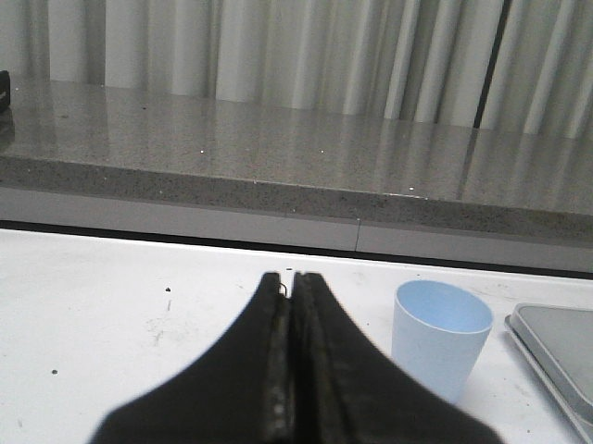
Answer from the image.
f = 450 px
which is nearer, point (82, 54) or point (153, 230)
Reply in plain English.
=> Point (153, 230) is the nearer one.
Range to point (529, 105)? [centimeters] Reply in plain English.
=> Estimated at 103.5 cm.
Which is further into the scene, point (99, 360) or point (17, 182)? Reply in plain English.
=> That would be point (17, 182).
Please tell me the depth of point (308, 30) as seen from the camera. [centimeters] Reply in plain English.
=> The depth is 97.4 cm.
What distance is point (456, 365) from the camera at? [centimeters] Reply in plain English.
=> Close to 34.4 cm.
